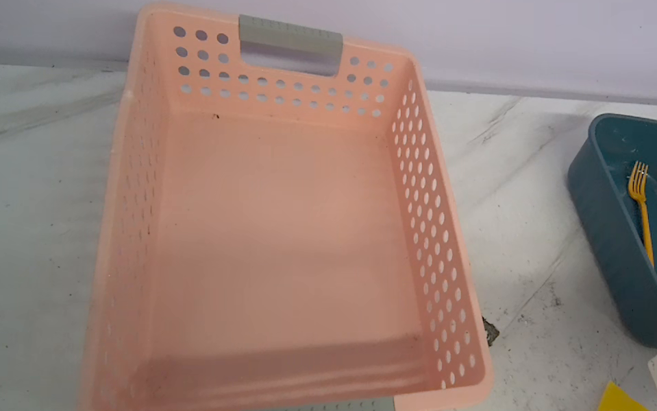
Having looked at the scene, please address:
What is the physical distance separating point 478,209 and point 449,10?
207 mm

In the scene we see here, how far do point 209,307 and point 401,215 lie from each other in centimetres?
17.4

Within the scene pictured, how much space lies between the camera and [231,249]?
1.229ft

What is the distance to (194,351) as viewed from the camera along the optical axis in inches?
12.84

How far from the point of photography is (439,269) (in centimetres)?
33.4

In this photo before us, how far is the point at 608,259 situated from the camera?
40.2 cm

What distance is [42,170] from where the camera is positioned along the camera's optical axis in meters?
0.397

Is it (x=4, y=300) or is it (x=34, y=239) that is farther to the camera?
(x=34, y=239)

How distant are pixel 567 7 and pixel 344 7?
260mm

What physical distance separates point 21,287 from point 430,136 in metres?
0.291

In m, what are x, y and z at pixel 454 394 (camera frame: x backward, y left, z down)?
(-0.243, -0.071, 0.100)

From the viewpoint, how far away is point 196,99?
1.450 ft

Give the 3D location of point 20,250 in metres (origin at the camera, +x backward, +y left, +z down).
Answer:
(-0.357, 0.195, 0.032)

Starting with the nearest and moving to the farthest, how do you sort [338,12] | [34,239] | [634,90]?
[34,239]
[338,12]
[634,90]

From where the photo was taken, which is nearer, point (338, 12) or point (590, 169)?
point (590, 169)

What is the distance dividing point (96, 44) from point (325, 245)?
270mm

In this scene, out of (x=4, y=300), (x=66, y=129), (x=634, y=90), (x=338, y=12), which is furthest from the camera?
(x=634, y=90)

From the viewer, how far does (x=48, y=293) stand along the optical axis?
1.120 ft

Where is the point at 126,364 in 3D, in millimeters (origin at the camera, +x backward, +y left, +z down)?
(-282, 109, 86)

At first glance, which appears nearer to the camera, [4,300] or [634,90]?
[4,300]

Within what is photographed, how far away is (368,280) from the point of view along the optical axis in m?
0.374

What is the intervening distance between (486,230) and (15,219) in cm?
36.0

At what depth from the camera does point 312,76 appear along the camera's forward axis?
0.430 m
